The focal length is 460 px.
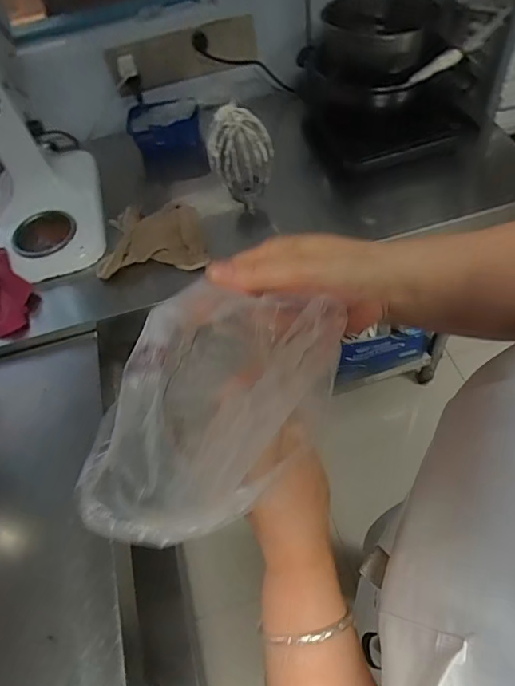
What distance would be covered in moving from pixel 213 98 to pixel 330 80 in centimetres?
31.9

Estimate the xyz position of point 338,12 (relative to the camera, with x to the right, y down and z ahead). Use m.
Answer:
(0.207, -0.818, 1.236)

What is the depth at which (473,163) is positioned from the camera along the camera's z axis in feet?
3.57

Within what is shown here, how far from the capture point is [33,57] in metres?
1.10

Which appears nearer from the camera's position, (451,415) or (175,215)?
(451,415)

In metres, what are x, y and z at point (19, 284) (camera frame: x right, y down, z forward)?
(-0.454, -0.106, 0.906)

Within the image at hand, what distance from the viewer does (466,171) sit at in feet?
3.57

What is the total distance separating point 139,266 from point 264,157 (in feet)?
1.05

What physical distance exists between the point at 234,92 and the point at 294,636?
53.82 inches

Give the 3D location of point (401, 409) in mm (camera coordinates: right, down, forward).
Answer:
(516, 245, 1597)

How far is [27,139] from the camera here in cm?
96.4

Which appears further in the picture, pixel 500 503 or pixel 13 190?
pixel 13 190

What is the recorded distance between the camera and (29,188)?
3.262ft

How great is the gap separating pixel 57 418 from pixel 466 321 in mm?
754

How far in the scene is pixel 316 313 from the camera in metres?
0.27

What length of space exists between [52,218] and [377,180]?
699 millimetres

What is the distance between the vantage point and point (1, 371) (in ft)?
2.80

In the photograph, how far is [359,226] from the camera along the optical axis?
4.303 feet

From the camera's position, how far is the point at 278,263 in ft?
0.94

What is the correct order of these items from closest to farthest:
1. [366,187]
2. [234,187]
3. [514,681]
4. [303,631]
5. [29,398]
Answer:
1. [514,681]
2. [303,631]
3. [29,398]
4. [234,187]
5. [366,187]

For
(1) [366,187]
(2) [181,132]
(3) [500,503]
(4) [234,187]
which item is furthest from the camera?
(2) [181,132]

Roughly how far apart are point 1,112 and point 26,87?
289 mm

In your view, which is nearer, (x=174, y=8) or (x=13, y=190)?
(x=13, y=190)
